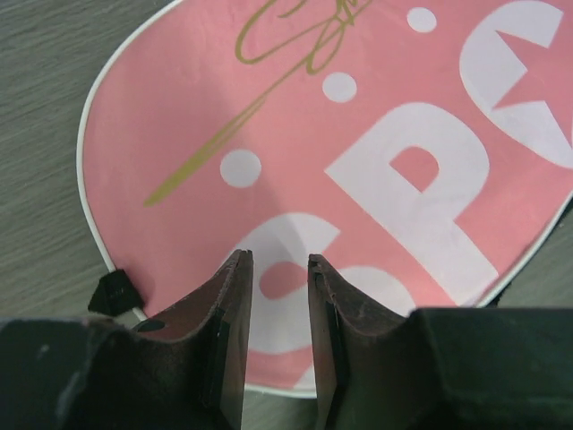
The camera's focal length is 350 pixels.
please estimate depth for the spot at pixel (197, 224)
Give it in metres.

0.182 m

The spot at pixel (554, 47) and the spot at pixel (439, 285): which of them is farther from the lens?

the spot at pixel (554, 47)

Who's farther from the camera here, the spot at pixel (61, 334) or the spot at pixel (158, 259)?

the spot at pixel (158, 259)

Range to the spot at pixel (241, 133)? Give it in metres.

0.193 m

